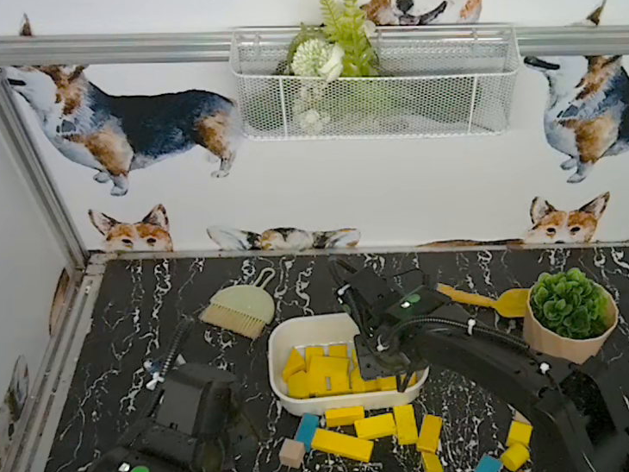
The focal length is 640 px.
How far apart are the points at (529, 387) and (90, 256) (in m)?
0.968
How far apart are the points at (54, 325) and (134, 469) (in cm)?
75.5
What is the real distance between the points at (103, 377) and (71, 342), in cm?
12.2
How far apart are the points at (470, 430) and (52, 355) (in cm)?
74.4
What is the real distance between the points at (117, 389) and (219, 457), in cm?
46.6
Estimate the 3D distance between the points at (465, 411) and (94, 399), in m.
0.596
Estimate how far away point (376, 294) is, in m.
0.815
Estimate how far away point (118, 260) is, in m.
1.266
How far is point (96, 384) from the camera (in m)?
1.056
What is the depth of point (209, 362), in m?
1.085
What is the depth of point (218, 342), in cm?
110.8
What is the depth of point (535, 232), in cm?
126.9
